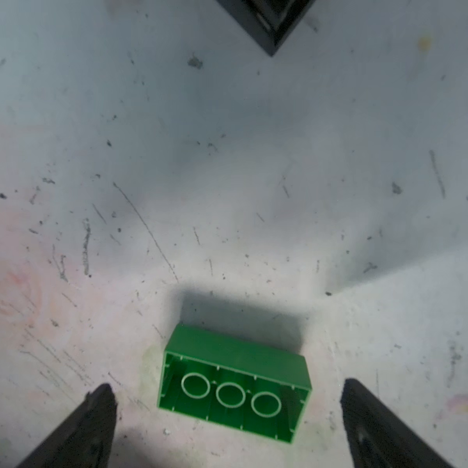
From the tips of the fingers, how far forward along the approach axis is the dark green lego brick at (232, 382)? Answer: Still 1.5 centimetres.
